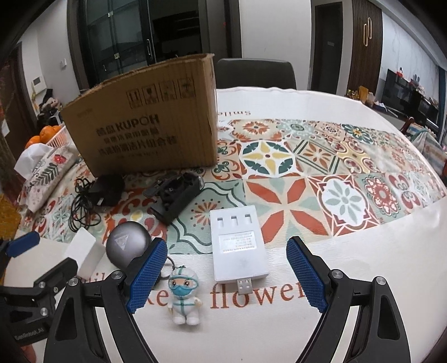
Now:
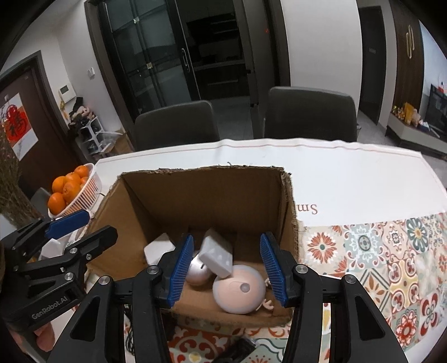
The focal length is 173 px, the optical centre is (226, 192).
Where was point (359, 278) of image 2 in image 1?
[298, 144]
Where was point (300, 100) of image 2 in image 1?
[244, 67]
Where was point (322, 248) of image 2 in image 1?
[255, 127]
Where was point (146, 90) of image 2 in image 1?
hidden
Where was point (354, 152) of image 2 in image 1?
[289, 94]
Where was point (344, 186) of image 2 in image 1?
[275, 104]
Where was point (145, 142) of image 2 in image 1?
hidden
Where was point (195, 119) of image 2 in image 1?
hidden
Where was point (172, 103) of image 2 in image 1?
hidden
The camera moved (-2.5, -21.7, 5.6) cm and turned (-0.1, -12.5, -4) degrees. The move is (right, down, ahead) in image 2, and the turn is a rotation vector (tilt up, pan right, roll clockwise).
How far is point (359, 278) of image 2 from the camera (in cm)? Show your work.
Same point in image 1: (298, 144)
Lens distortion: too large to triangulate
Estimated depth ≈ 19.0 cm
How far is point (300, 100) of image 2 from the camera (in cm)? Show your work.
Same point in image 1: (244, 67)
Lens distortion: too large to triangulate
Estimated depth ≈ 53.5 cm
